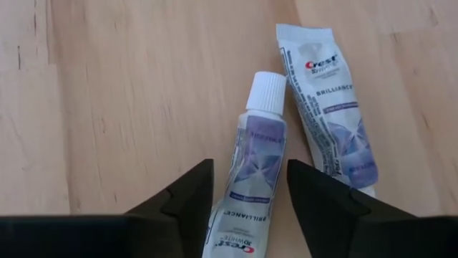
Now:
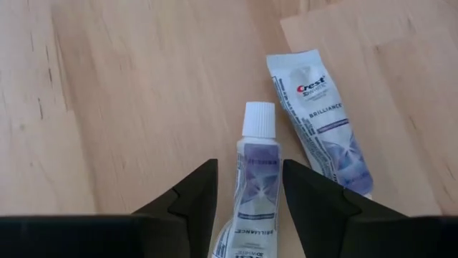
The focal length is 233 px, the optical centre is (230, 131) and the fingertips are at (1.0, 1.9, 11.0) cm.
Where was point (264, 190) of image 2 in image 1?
[263, 170]
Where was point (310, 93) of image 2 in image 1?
[320, 71]
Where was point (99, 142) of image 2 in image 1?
[81, 102]
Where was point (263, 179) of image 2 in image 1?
[264, 157]
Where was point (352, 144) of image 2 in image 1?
[360, 129]
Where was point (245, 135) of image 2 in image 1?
[249, 107]
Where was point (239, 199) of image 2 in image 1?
[233, 177]
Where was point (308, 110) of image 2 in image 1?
[315, 88]
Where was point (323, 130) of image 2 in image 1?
[330, 111]
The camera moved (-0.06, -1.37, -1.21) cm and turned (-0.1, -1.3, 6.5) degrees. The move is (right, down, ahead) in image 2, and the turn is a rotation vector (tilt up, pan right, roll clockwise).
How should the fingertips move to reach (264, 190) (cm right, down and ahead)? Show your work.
Same point in image 1: (263, 170)
Lens distortion: small
Without the rotation = (263, 170) rotated by (0.1, 1.3, -6.5) degrees = (273, 165)
Disparity in y = 165 - 190 = -25 px
Pixels from centre = 165 - 131 = 34 px
Depth = (focal length * move down - pixels from centre * move ahead) / disparity = (233 * (-1.37) - 34 * (-1.21)) / (-25) = (-319.21 - (-41.14)) / (-25) = -278.07 / (-25) = 11.1 cm
Right of the camera = (x - centre x) * depth / focal length = (264 - 230) * 11.1 / 233 = 1.6 cm
Down from the camera = (y - centre y) * depth / focal length = (190 - 131) * 11.1 / 233 = 2.8 cm
From the fingertips = (right, down, depth) - fingertips = (1.6, 2.8, 11.1) - (1.0, 1.9, 11.0) = (0.6, 0.9, 0.1) cm
Between the fingers? yes
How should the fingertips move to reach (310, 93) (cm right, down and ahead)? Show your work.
Same point in image 1: (320, 71)
Lens distortion: small
Without the rotation = (320, 71) rotated by (0.1, 1.3, -6.5) degrees = (319, 60)
Disparity in y = 60 - 93 = -33 px
Pixels from centre = 60 - 131 = -71 px
Depth = (focal length * move down - pixels from centre * move ahead) / disparity = (233 * (-1.37) - (-71) * (-1.21)) / (-33) = (-319.21 - 85.91) / (-33) = -405.12 / (-33) = 12.3 cm
Right of the camera = (x - centre x) * depth / focal length = (310 - 230) * 12.3 / 233 = 4.2 cm
Down from the camera = (y - centre y) * depth / focal length = (93 - 131) * 12.3 / 233 = -2.0 cm
From the fingertips = (right, down, depth) - fingertips = (4.2, -2.0, 12.3) - (1.0, 1.9, 11.0) = (3.2, -3.9, 1.3) cm
Between the fingers? no
